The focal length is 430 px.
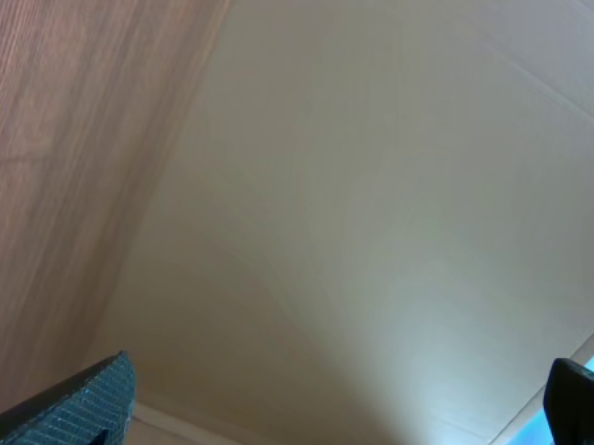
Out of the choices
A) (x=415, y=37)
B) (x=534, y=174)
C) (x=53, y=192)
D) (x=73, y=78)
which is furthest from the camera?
(x=534, y=174)

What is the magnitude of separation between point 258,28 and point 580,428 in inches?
21.68

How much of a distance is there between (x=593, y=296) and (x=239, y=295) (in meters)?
0.568

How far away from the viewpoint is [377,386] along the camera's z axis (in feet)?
2.400

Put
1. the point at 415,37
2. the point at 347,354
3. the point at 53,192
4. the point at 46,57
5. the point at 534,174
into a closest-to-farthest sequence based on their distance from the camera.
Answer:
1. the point at 46,57
2. the point at 53,192
3. the point at 415,37
4. the point at 534,174
5. the point at 347,354

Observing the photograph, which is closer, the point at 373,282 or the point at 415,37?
the point at 415,37

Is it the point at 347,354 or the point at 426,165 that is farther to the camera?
the point at 347,354

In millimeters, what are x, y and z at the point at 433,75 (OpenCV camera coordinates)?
(179, -191, 539)

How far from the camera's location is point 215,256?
2.156 feet

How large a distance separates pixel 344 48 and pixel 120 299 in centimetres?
50.4

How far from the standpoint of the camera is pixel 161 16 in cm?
37.6

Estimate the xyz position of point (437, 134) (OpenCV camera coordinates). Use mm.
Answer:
(193, -120, 567)

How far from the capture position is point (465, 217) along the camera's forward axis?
23.90 inches

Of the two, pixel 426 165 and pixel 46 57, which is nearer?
pixel 46 57

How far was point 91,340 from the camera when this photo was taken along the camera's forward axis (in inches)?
27.66

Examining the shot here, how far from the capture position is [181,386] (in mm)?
755

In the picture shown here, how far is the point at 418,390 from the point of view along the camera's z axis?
730 mm

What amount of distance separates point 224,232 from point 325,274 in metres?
0.165

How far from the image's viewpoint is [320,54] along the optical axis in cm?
54.3

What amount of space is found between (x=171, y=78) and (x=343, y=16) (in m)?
0.222

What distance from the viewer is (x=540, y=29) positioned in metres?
0.508

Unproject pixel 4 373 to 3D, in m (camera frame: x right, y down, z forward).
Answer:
(-0.278, 0.145, 0.436)

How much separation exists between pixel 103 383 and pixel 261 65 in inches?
20.53
